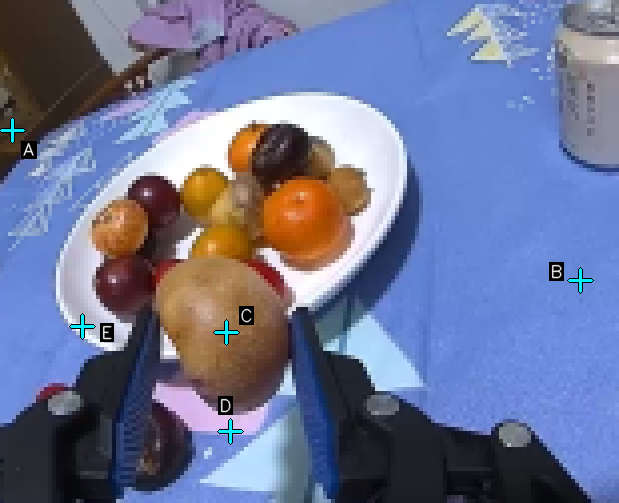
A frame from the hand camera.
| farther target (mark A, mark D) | mark A |
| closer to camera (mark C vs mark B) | mark C |
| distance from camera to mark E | 23.9 cm |
